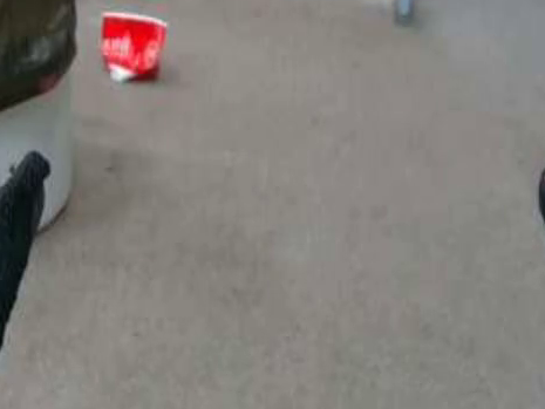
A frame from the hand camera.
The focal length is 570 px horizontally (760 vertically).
Operator: Which is more close to camera, point 434,74 or point 515,397?
Robot: point 515,397
Operator: Which is more close to camera, point 197,175 or point 95,106?
Robot: point 197,175
Operator: Which is more close to camera, point 70,49 or point 447,251?
Robot: point 70,49
Operator: What depth would a depth sensor at the camera report for point 240,268 in centimetres? No need to be exact.
Robot: roughly 69 cm
Operator: How far off is point 240,268 from point 95,106 in centimetres? No need to be exact.
Robot: roughly 42 cm
Operator: Straight-line distance, point 434,74 to point 197,175 in centimetres? No need to be exact.
Robot: roughly 62 cm
